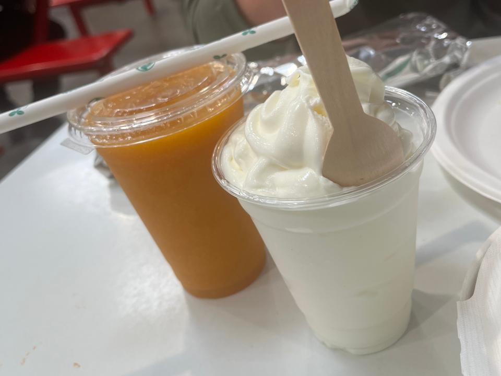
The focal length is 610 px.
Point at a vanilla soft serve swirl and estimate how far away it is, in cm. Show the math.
Location: (296, 137)
Endpoints: (227, 179), (382, 83)
Apparent span = sqrt((382 - 227)**2 + (179 - 83)**2) = 182 px
Physical span ~ 7.7 cm
Depth = focal length * physical span / apparent span = 610 * 7.7 / 182 = 25.8 cm
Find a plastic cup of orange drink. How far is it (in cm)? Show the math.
Location: (181, 169)
Endpoints: (141, 60), (225, 294)
Apparent span = sqrt((225 - 141)**2 + (294 - 60)**2) = 249 px
Physical span ~ 13.0 cm
Depth = focal length * physical span / apparent span = 610 * 13.0 / 249 = 31.8 cm
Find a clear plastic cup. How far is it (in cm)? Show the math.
Location: (350, 244)
Endpoints: (327, 344), (388, 87)
Apparent span = sqrt((388 - 327)**2 + (344 - 87)**2) = 264 px
Physical span ~ 11.5 cm
Depth = focal length * physical span / apparent span = 610 * 11.5 / 264 = 26.6 cm
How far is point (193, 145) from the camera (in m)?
0.309
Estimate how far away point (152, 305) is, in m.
0.363
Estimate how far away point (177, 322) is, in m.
0.345
